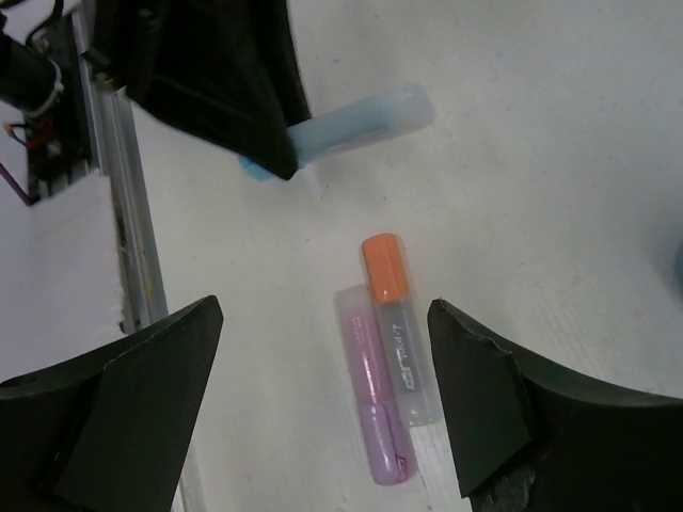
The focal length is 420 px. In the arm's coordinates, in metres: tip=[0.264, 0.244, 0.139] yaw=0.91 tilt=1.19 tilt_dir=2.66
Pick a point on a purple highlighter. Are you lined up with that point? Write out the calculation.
Purple highlighter: pixel (387, 442)
Where the gripper would land if it went straight down: (407, 336)
Gap right in the picture ≈ -0.013 m
Gap up in the picture ≈ -0.060 m
Picture right, in the arm's axes = (cos(yaw), sin(yaw)) = (cos(0.91), sin(0.91)) = (0.614, 0.790)
Picture up, in the arm's axes = (-sin(yaw), cos(yaw)) = (-0.790, 0.614)
Move = gap right * picture right + gap up * picture up = -0.013 * (0.614, 0.790) + (-0.060) * (-0.790, 0.614) = (0.039, -0.047) m
Goal = tip + move = (0.264, 0.244) + (0.039, -0.047) = (0.303, 0.197) m
Distance to move = sqrt(0.039^2 + (-0.047)^2) = 0.061 m
Lined up (within 0.02 m)? 0.061 >= 0.02, so no
